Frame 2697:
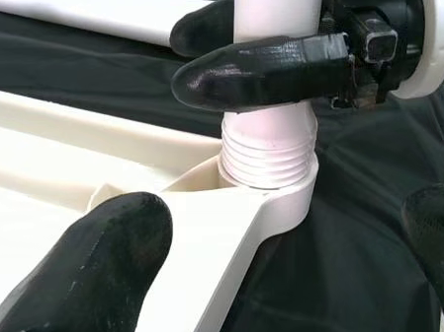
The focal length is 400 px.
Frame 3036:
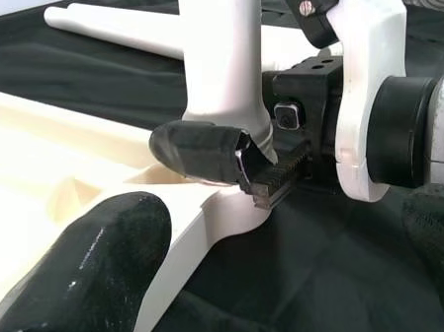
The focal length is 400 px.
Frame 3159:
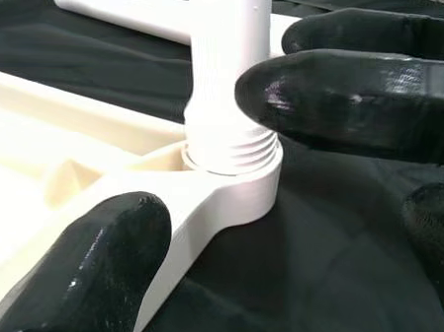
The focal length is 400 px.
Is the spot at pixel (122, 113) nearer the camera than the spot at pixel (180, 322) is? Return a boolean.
false

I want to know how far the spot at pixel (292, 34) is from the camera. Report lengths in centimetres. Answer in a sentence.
The depth of the spot at pixel (292, 34) is 16.5 centimeters.

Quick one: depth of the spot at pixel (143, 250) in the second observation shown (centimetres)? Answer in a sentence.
In camera coordinates, the spot at pixel (143, 250) in the second observation shown has a depth of 8.3 centimeters.

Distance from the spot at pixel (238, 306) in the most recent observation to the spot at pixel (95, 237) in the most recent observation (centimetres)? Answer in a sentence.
From the spot at pixel (95, 237) in the most recent observation to the spot at pixel (238, 306) in the most recent observation it is 11.8 centimeters.

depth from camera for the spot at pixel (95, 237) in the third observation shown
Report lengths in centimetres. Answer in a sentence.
Looking through the camera, the spot at pixel (95, 237) in the third observation shown is about 7.2 centimeters away.

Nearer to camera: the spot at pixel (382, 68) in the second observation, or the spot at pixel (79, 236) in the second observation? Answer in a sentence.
Between the spot at pixel (382, 68) in the second observation and the spot at pixel (79, 236) in the second observation, the lens is nearest to the spot at pixel (79, 236) in the second observation.

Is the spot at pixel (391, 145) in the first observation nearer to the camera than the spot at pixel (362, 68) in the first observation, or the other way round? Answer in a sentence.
Comparing the spot at pixel (362, 68) in the first observation with the spot at pixel (391, 145) in the first observation, the nearer to the camera is the spot at pixel (362, 68) in the first observation.

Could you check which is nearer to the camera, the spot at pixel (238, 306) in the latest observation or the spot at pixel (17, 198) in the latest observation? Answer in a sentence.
Of the two, the spot at pixel (238, 306) in the latest observation and the spot at pixel (17, 198) in the latest observation, the one nearest the camera is the spot at pixel (238, 306) in the latest observation.

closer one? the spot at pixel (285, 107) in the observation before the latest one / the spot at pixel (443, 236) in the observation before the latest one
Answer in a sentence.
Between the spot at pixel (285, 107) in the observation before the latest one and the spot at pixel (443, 236) in the observation before the latest one, the one closer to the camera is the spot at pixel (443, 236) in the observation before the latest one.

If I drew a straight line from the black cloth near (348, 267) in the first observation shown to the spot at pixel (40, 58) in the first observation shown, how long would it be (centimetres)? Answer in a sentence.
The distance from the black cloth near (348, 267) in the first observation shown to the spot at pixel (40, 58) in the first observation shown is 36.8 centimeters.

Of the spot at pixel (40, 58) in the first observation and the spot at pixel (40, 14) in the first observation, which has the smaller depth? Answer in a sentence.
Out of the spot at pixel (40, 58) in the first observation and the spot at pixel (40, 14) in the first observation, closest to the camera is the spot at pixel (40, 58) in the first observation.

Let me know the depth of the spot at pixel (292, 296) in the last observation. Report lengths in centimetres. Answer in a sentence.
Seen from the camera, the spot at pixel (292, 296) in the last observation lies at a depth of 17.8 centimeters.

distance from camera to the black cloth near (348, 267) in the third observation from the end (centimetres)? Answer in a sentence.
The z-distance from the camera to the black cloth near (348, 267) in the third observation from the end is 20.6 centimeters.

